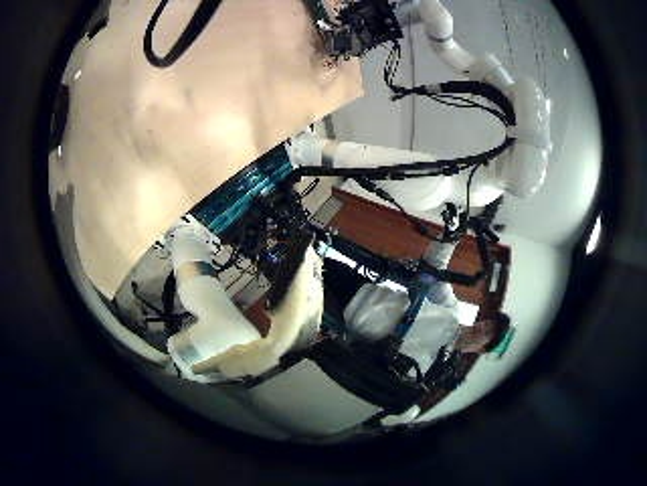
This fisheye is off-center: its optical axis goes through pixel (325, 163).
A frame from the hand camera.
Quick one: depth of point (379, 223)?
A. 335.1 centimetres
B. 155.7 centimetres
B
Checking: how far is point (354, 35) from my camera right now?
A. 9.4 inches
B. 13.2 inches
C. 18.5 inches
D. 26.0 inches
B
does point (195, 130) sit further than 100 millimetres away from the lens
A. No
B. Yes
B
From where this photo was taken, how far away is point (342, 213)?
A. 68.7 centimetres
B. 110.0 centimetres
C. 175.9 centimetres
C
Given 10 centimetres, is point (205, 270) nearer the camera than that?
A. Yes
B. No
B
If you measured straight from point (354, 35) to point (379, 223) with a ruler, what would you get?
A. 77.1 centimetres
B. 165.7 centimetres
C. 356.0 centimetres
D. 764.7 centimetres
B
